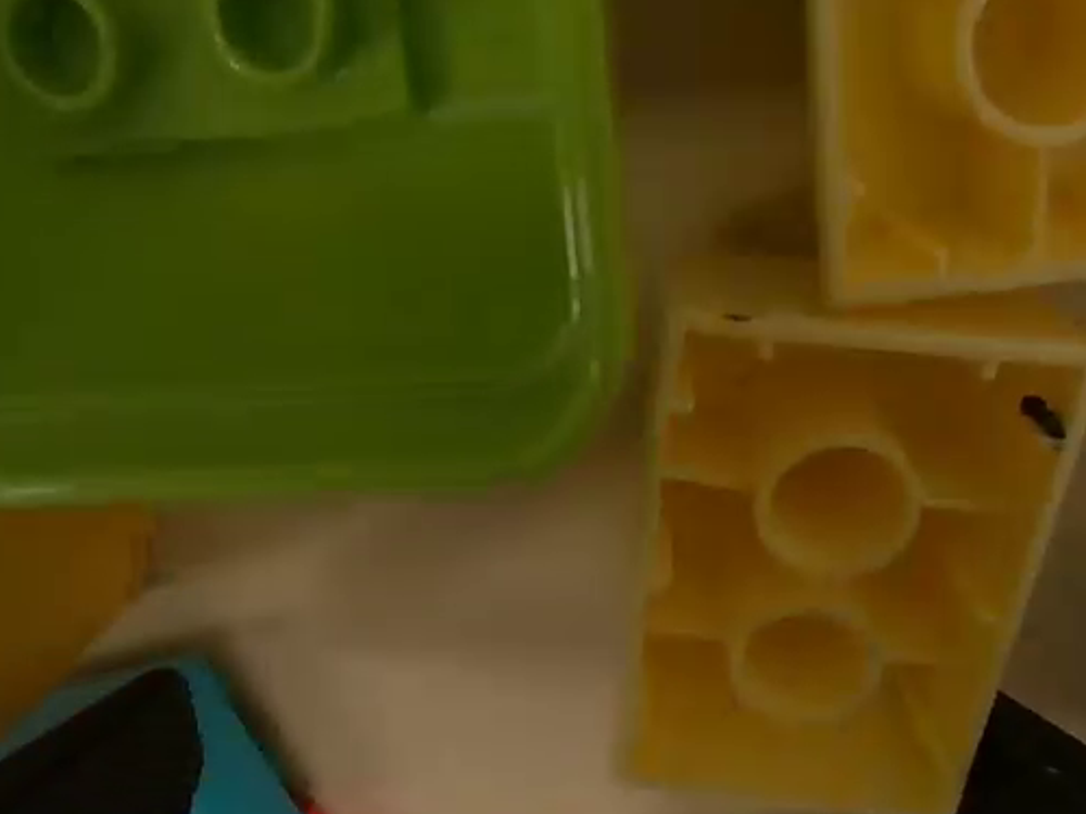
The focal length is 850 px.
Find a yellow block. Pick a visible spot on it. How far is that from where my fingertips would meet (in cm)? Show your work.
Where the fingertips would meet: at (548, 710), depth: about 9.5 cm
Yellow block: at (841, 550), depth: about 6.9 cm
Ahead = object depth - fingertip depth = 6.9 - 9.5 = -2.6 cm
Right of the fingertips: about 2.4 cm
Down from the fingertips: about -2.2 cm
Straight-line distance = sqrt(ahead^2 + right^2 + down^2) = sqrt((-2.6)^2 + 2.4^2 + (-2.2)^2) = 4.2 cm
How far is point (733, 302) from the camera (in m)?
0.07
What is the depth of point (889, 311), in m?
0.06
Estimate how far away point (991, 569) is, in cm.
6.7
